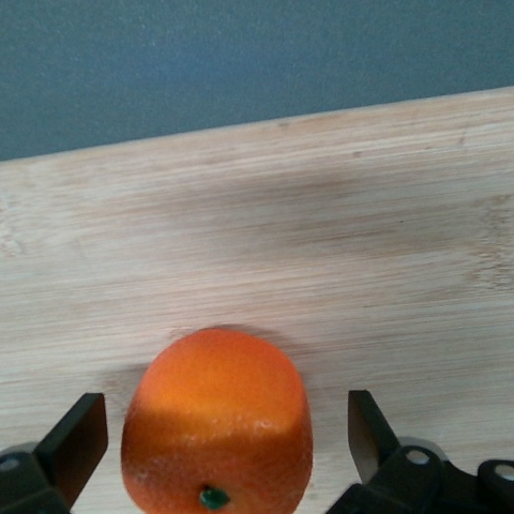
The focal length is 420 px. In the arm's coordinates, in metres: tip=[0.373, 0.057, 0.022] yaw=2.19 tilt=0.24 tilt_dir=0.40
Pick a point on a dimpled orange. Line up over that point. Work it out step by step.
Dimpled orange: pixel (216, 421)
Spot straight below the gripper: (228, 418)
Gap right in the image ≈ 0.001 m
Gap up in the image ≈ 0.026 m
Image right, in the arm's axes = (cos(yaw), sin(yaw)) = (cos(2.19), sin(2.19)) = (-0.580, 0.814)
Image up, in the arm's axes = (-sin(yaw), cos(yaw)) = (-0.814, -0.580)
Move = gap right · image right + gap up · image up = 0.001 · (-0.580, 0.814) + 0.026 · (-0.814, -0.580) = (-0.022, -0.014) m
Target = tip + move = (0.373, 0.057) + (-0.022, -0.014) = (0.351, 0.043) m
Length of the move = √((-0.022)² + (-0.014)²) = 0.026 m
Already lined up (within 0.02 m)? 0.026 ≥ 0.02, so no
